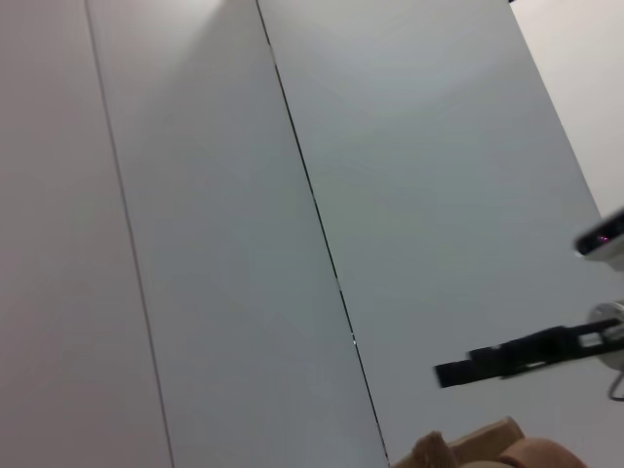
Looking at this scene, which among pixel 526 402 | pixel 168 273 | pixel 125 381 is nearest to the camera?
pixel 125 381

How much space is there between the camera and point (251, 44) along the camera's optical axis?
105.7 cm

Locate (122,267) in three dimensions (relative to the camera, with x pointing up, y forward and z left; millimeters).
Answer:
(-34, 648, 199)

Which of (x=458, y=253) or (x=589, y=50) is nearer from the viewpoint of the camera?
(x=458, y=253)

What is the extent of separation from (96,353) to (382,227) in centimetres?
52.6

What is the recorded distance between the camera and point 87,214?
63.5 centimetres

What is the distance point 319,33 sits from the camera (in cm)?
105.4

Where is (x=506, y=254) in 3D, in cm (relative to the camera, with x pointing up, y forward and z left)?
(-2.7, 87.6, -29.5)

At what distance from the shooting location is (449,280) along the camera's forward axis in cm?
90.9

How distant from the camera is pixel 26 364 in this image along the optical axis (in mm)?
522

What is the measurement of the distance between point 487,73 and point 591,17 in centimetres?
181.8

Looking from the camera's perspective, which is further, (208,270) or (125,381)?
(208,270)

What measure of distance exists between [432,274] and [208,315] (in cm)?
37.4

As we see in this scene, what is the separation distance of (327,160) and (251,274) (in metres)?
0.30

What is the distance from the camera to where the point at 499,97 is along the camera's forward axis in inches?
35.36

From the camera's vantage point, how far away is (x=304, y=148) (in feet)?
3.45

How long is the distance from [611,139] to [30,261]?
2258 millimetres

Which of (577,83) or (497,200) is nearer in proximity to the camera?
(497,200)

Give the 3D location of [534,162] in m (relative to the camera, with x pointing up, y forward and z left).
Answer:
(0.108, 0.869, -0.332)

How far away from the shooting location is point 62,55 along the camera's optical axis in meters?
0.69

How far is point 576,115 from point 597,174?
0.825 feet

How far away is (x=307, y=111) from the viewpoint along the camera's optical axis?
105.5 cm

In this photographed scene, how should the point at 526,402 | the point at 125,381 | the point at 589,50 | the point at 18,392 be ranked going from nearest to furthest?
the point at 18,392, the point at 125,381, the point at 526,402, the point at 589,50
